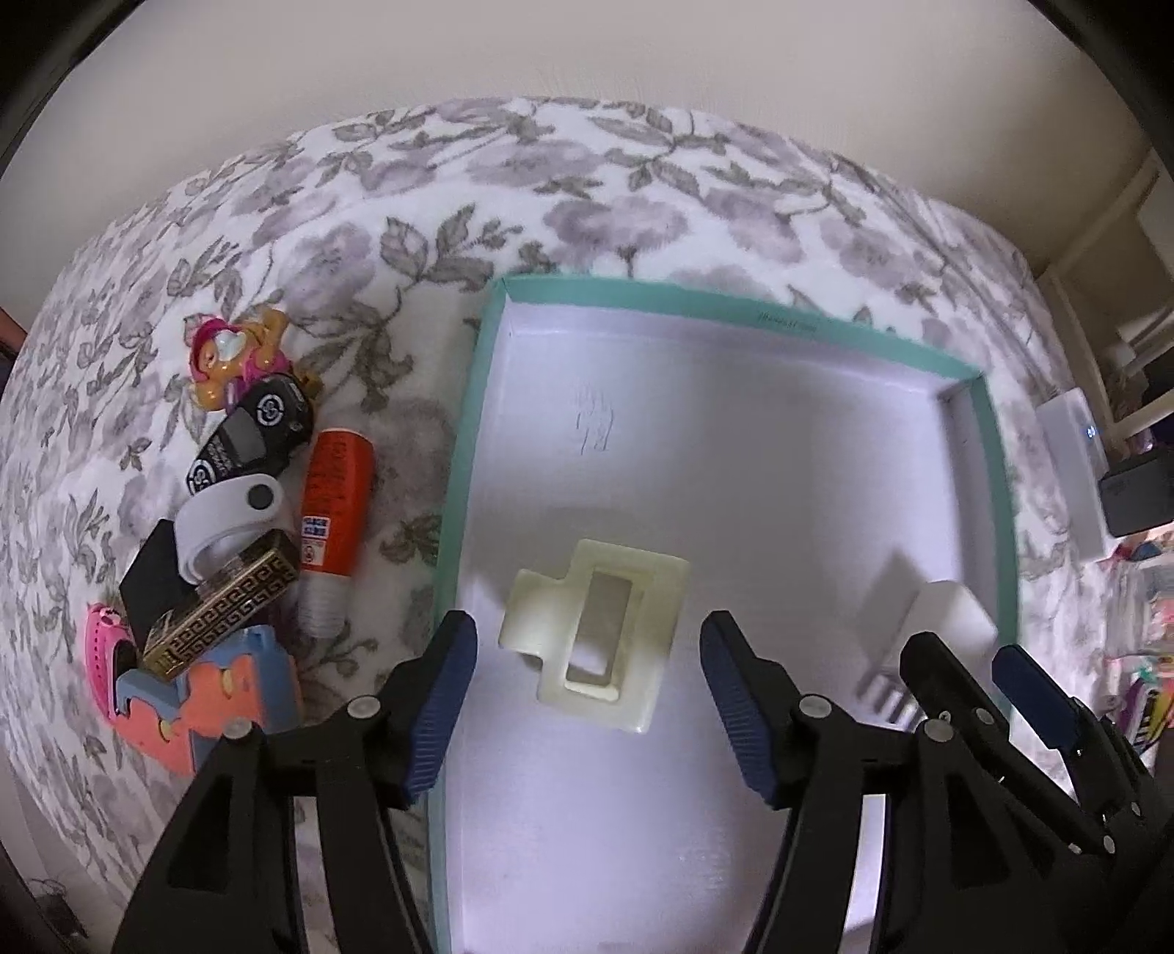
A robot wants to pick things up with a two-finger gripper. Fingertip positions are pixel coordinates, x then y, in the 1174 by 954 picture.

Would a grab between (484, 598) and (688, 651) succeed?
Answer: Yes

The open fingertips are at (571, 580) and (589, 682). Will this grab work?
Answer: No

